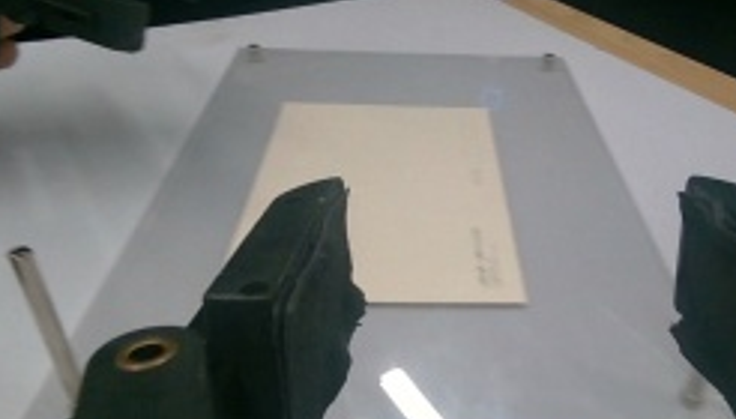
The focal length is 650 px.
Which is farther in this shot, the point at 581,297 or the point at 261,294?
the point at 581,297

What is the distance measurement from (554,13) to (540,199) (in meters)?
0.363

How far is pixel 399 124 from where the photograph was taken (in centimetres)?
40.1

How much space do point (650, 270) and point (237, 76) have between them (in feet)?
0.985

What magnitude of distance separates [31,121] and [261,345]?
38.7 centimetres

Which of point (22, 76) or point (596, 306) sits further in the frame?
point (22, 76)

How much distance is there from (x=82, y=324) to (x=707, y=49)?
5.181 ft

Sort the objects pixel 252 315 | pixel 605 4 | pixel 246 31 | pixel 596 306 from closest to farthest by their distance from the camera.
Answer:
1. pixel 252 315
2. pixel 596 306
3. pixel 246 31
4. pixel 605 4

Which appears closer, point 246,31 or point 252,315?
point 252,315

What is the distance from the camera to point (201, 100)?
428 mm

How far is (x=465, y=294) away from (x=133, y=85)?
28.2 cm

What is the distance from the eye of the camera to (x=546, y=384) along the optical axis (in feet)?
0.782

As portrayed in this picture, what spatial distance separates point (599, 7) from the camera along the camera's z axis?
1.554 meters

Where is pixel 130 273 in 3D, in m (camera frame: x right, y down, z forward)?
(-0.100, 0.027, 0.294)

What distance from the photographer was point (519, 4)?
2.124 ft

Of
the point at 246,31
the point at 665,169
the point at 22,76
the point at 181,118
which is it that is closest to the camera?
the point at 665,169

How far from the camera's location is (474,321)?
26.5cm

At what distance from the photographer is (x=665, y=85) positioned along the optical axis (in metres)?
0.453

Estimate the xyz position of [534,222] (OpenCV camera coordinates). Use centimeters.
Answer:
(8.3, 0.7, 31.9)

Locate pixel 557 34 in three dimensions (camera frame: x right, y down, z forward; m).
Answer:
(0.161, -0.149, 0.531)

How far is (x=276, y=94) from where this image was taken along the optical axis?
434mm

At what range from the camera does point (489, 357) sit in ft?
0.819

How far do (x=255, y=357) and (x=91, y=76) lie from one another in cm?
43.3
